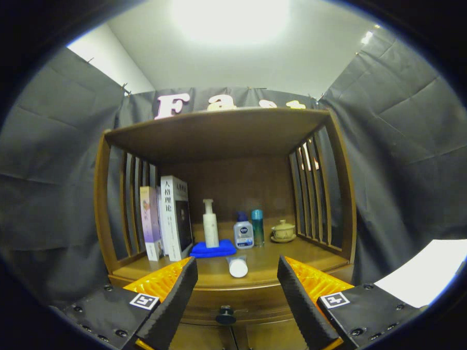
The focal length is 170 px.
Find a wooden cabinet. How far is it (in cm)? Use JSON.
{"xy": [225, 134], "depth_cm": 41.9}
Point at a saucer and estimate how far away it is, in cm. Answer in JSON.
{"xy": [283, 240], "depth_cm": 52.3}
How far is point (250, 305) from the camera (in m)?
0.259
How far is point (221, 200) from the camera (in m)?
0.625
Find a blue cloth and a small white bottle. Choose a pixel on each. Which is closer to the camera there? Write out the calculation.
Blue cloth: pixel (212, 250), depth ≈ 45.4 cm
Small white bottle: pixel (243, 231), depth ≈ 50.8 cm
Compare the depths: 45.4 < 50.8
Answer: blue cloth
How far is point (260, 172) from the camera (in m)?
0.643
